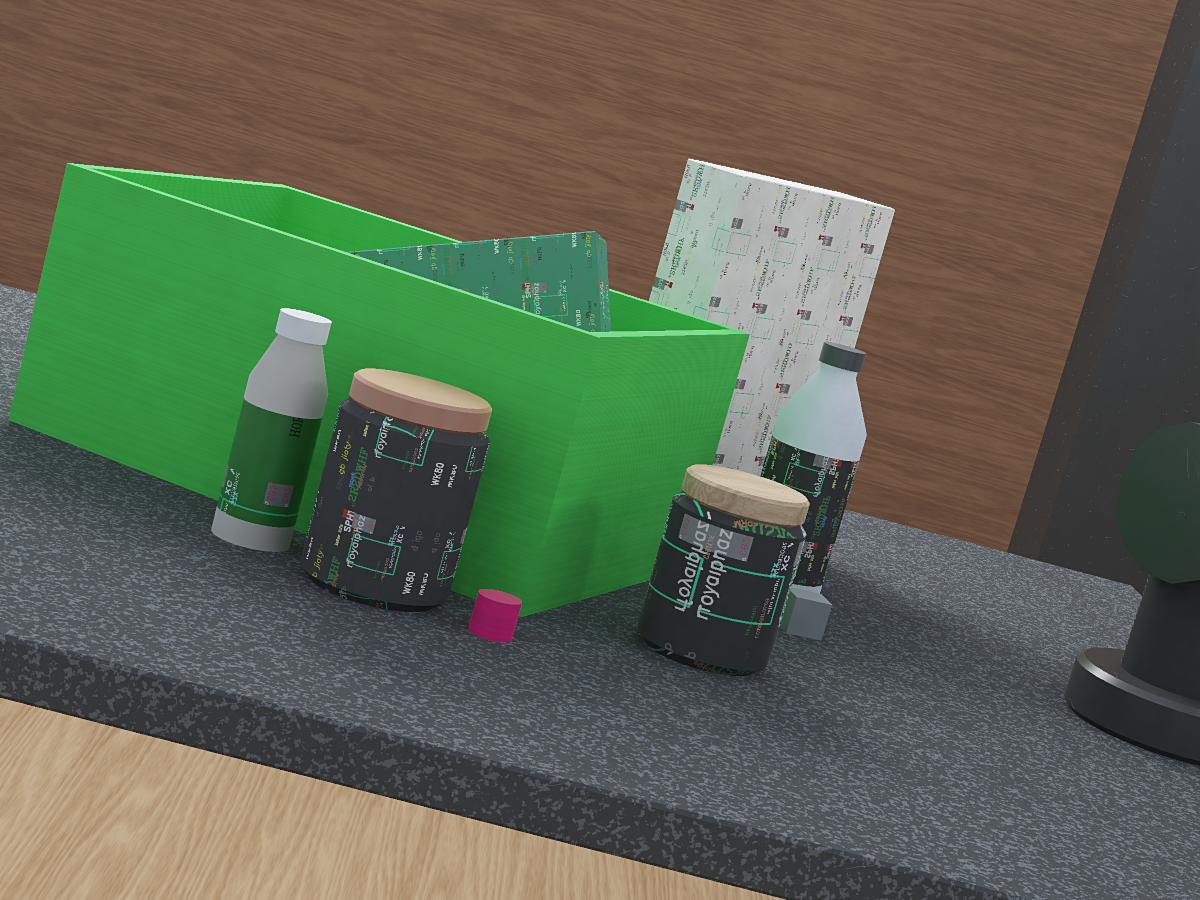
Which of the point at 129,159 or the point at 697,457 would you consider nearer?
the point at 697,457

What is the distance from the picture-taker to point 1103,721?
1.43 meters

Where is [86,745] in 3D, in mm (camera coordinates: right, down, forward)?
(-633, 364, 2790)

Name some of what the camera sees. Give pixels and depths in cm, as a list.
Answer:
- bottle (275, 437): 129.3 cm

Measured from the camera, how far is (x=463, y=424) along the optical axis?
4.079 ft

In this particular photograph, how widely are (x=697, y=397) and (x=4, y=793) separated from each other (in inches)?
54.83

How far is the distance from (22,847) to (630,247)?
2.21m

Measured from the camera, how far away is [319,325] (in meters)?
1.29

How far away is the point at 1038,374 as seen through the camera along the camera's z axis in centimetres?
428.6

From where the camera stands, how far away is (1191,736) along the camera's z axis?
1401mm

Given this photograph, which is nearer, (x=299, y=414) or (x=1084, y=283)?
(x=299, y=414)

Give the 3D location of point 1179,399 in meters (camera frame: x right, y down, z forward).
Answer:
(0.678, -0.059, 2.647)

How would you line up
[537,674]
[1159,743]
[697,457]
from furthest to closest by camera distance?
[697,457], [1159,743], [537,674]

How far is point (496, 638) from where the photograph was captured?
125.1 cm

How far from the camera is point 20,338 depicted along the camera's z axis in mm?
1729

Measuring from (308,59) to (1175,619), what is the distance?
3.25 metres

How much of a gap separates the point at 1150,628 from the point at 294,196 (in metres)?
0.68

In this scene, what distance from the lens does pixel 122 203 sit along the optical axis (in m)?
1.41
